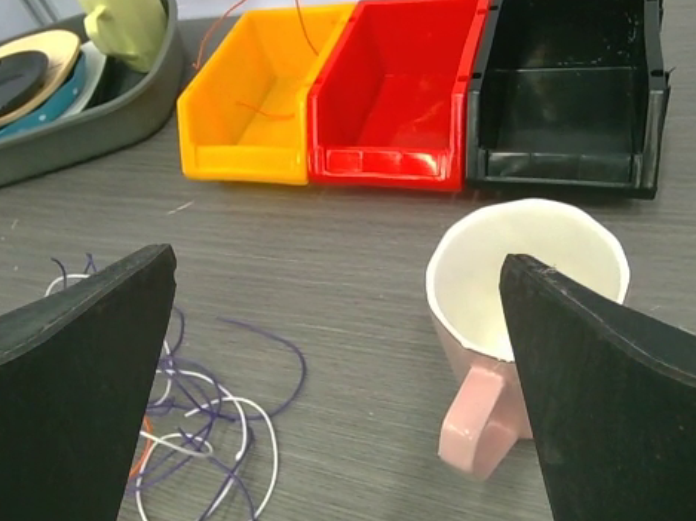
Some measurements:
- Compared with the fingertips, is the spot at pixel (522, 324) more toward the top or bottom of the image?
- The spot at pixel (522, 324) is nearer the bottom of the image than the fingertips.
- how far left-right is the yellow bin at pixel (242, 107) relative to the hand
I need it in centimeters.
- Probably 9.7 centimeters to the left.
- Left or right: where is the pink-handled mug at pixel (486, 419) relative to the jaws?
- Right!
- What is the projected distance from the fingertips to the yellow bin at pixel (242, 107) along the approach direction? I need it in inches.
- 13.5 inches in the pointing direction.
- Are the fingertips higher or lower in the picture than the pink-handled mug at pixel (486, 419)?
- The fingertips are higher in the picture.
